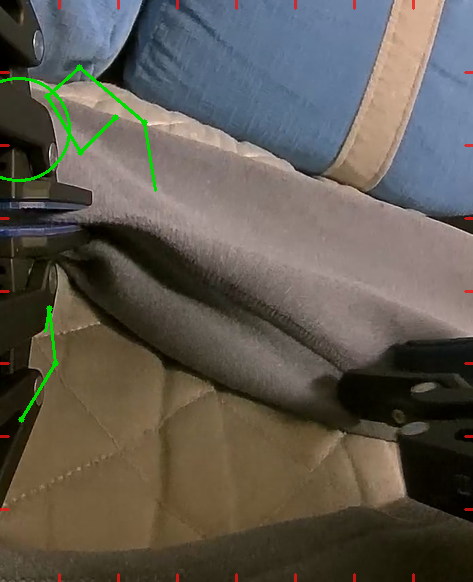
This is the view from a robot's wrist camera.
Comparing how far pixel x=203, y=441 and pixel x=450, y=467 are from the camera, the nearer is pixel x=450, y=467.
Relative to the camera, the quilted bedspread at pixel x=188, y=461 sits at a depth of 141 millimetres.
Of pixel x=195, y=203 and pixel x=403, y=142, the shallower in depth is pixel x=195, y=203.
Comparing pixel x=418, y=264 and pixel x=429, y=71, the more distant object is pixel x=429, y=71.
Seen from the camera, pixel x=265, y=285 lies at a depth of 167 millimetres.
